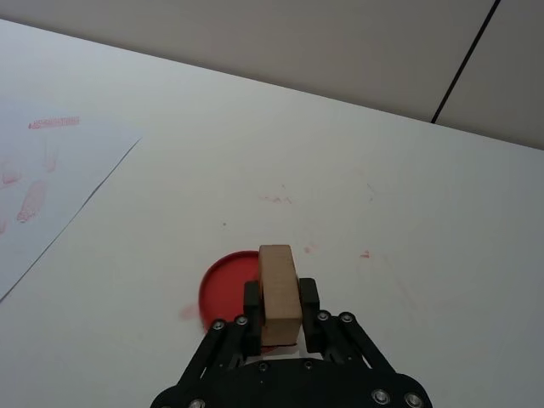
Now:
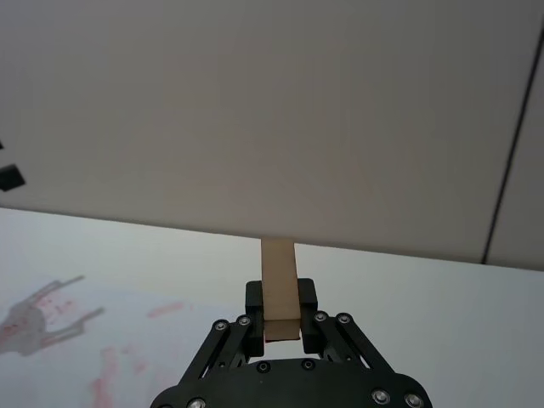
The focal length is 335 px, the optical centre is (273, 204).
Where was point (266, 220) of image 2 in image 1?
[210, 43]
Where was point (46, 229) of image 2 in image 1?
out of view
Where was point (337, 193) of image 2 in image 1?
[302, 13]
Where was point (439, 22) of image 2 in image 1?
out of view
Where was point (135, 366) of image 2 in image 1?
[28, 176]
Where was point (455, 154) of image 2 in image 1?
out of view
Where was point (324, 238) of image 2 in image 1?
[277, 74]
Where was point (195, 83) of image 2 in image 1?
out of view
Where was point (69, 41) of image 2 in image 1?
out of view
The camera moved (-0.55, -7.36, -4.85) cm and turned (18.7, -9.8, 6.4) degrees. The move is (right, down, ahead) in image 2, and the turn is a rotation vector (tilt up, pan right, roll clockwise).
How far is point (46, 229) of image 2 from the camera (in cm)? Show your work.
Match in image 1: out of view, so can't triangulate
Depth by eye: about 58.6 cm
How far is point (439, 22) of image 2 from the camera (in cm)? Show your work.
Match in image 1: out of view, so can't triangulate
Depth by eye: about 33.4 cm
